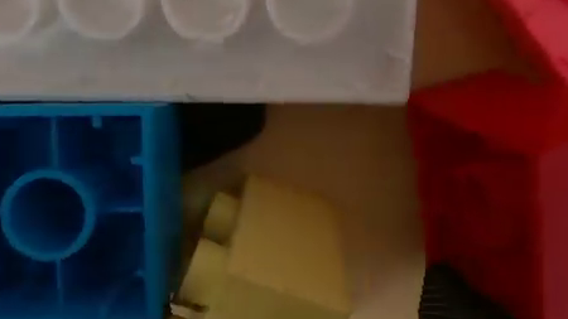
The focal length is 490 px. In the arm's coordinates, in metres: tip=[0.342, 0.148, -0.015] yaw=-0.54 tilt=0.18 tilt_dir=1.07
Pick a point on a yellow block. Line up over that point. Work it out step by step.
Yellow block: at (270, 301)
Going straight down, the gripper lands at: (297, 294)
Gap right in the image: about -0.003 m
Gap up in the image: about 0.015 m
Image right, in the arm's axes = (cos(yaw), sin(yaw)) = (cos(-0.54), sin(-0.54)) = (0.858, -0.514)
Image up, in the arm's axes = (-sin(yaw), cos(yaw)) = (0.514, 0.858)
Move = gap right * image right + gap up * image up = -0.003 * (0.858, -0.514) + 0.015 * (0.514, 0.858) = (0.005, 0.014) m
Target = tip + move = (0.342, 0.148) + (0.005, 0.014) = (0.347, 0.162) m
Distance to move = sqrt(0.005^2 + 0.014^2) = 0.015 m
Lined up before the move (within 0.02 m)? 0.015 < 0.02, so yes
